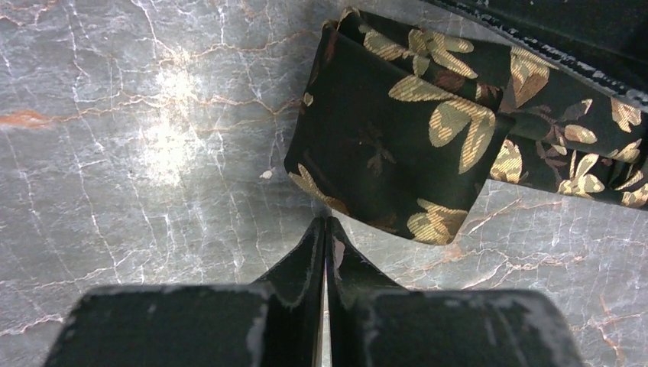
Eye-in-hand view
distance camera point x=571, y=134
14.8 cm.

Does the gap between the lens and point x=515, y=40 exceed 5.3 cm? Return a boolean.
True

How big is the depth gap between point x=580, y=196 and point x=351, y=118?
6.8 cm.

